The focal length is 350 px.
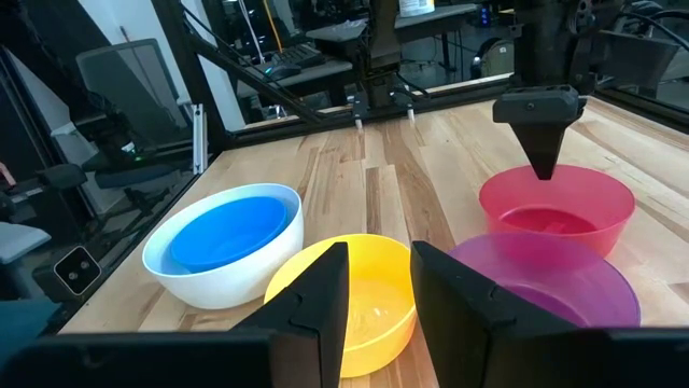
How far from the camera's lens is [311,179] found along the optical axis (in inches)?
21.25

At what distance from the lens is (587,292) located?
23.7 centimetres

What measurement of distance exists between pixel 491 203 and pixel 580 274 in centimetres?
11.9

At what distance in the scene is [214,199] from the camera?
410 millimetres

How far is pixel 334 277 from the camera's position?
79mm

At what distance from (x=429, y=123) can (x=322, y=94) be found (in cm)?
50.6

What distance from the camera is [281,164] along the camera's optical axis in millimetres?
620

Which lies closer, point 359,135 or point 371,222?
point 371,222

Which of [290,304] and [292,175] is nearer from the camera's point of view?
[290,304]

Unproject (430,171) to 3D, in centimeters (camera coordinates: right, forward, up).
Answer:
(11.1, 48.5, 3.2)

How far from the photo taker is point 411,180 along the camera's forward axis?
47.3 centimetres

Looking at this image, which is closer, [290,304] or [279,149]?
[290,304]

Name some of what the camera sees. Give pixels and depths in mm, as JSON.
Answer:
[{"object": "white bowl", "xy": [215, 282], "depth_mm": 292}]

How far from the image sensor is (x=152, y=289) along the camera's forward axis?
37.2cm

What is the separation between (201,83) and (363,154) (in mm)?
361

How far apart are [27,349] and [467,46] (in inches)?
127.10

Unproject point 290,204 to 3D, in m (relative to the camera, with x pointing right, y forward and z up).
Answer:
(-0.064, 0.377, -0.010)

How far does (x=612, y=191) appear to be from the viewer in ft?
1.027
